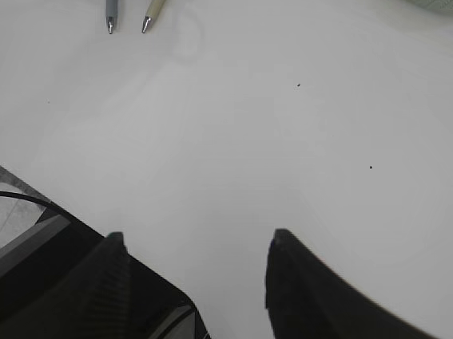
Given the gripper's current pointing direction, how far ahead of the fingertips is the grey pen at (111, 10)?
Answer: Depth-wise, along the approach, the grey pen at (111, 10) lies in front of the fingers by 34.9 centimetres.
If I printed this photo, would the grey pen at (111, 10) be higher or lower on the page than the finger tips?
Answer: The grey pen at (111, 10) is higher in the photo.
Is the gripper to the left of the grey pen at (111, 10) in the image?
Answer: No.
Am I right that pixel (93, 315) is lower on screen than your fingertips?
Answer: Yes.
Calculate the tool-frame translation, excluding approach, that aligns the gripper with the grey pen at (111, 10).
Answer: To center the grey pen at (111, 10) on the tool axis, the gripper moves 8.2 centimetres left and 4.4 centimetres up.
